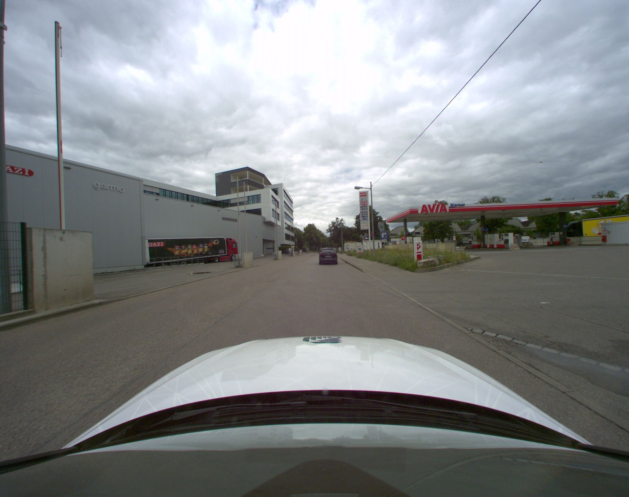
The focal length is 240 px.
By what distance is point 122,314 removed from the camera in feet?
19.1

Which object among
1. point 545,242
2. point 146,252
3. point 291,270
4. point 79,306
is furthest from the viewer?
point 545,242

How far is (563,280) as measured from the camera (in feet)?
26.0

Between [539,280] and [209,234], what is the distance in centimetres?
4161

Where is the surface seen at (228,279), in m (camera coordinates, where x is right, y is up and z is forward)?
(-4.65, -1.68, 12.18)

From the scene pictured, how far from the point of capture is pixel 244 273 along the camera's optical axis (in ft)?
51.0

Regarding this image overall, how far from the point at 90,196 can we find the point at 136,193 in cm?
394

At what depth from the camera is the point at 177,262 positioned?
2885cm

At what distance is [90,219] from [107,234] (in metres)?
1.74

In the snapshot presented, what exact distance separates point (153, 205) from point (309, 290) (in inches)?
1293

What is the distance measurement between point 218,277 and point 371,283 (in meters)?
8.67

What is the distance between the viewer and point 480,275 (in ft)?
32.8

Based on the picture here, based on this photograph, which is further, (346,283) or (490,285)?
(346,283)

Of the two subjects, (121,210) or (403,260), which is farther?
(121,210)

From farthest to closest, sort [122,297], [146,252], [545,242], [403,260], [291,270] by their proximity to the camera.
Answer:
[545,242] → [146,252] → [291,270] → [403,260] → [122,297]

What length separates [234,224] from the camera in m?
45.9

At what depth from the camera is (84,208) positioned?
2078cm

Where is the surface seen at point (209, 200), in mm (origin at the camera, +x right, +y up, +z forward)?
(-29118, 12207, 62810)

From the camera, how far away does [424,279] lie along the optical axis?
10001 mm

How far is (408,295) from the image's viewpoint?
283 inches

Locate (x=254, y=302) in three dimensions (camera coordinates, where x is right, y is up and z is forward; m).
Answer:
(-1.83, -1.57, 6.72)

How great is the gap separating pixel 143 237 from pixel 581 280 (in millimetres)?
32650

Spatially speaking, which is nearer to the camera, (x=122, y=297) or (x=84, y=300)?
(x=84, y=300)
